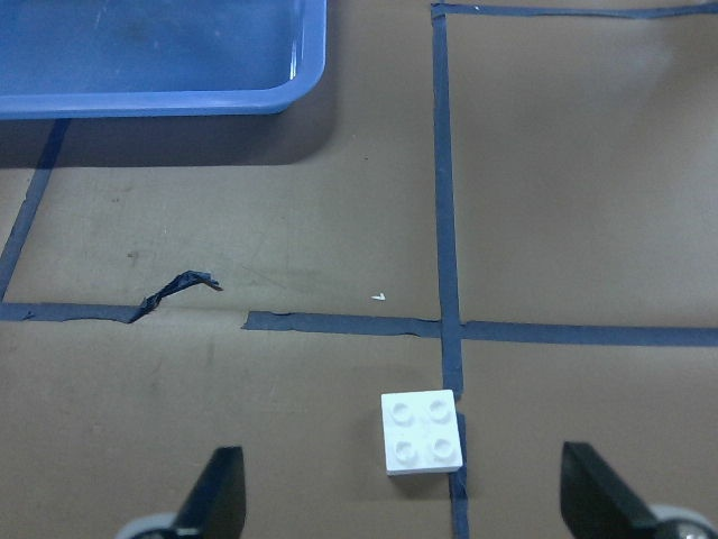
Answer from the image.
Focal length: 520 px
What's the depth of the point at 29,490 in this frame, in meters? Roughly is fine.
0.23
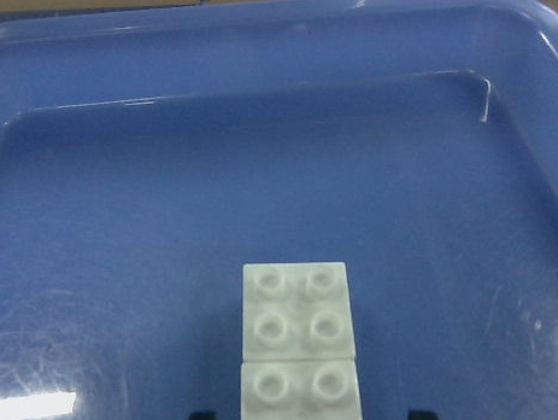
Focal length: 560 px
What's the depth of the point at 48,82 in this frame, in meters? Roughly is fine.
0.24
